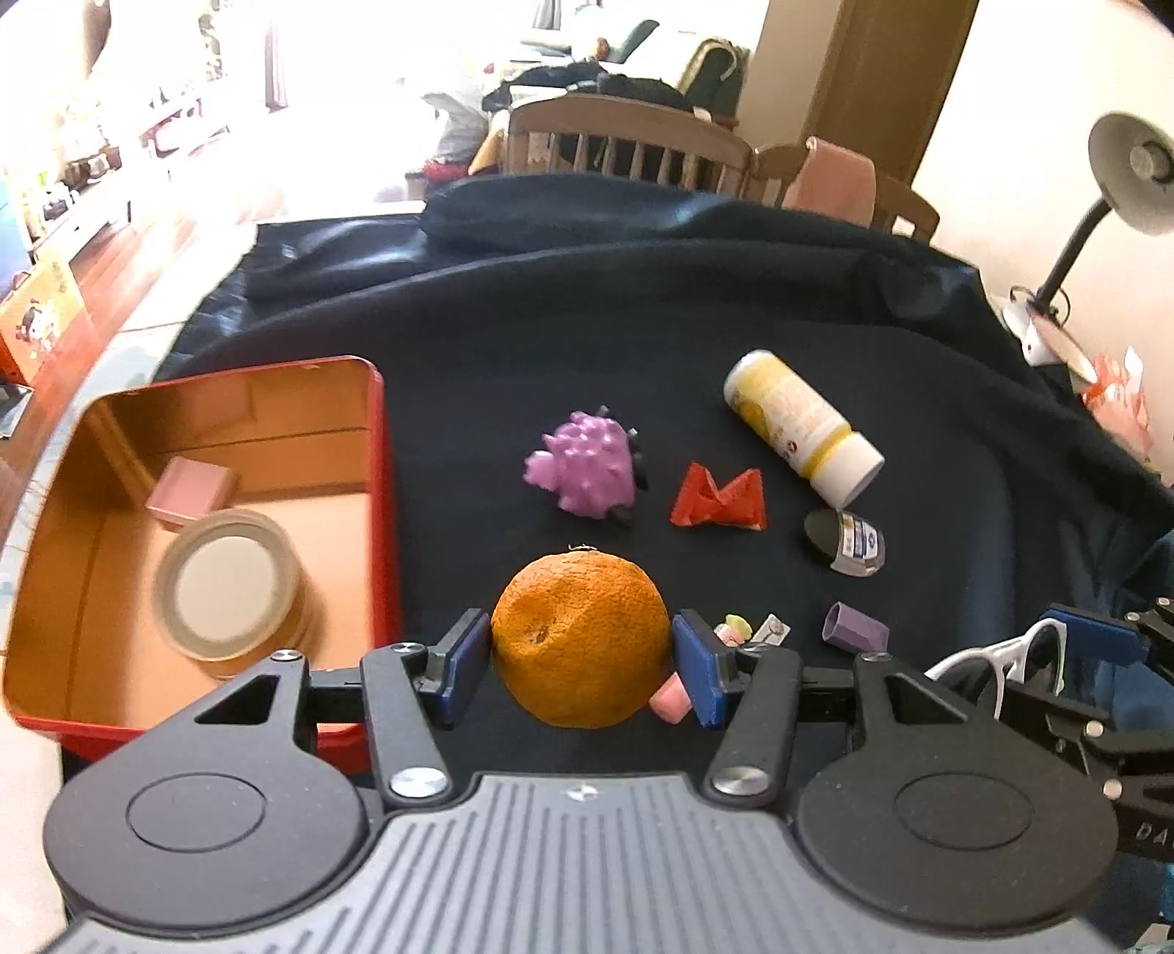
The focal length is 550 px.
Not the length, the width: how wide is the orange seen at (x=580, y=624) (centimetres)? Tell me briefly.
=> Something like 4.5 centimeters.
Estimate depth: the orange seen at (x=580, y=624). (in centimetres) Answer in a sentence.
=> I'd say 12.9 centimeters.
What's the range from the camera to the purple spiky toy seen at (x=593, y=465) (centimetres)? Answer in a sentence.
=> The purple spiky toy seen at (x=593, y=465) sits about 26.0 centimeters away.
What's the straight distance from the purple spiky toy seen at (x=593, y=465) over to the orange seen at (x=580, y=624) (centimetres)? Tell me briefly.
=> About 13.8 centimeters, straight-line.
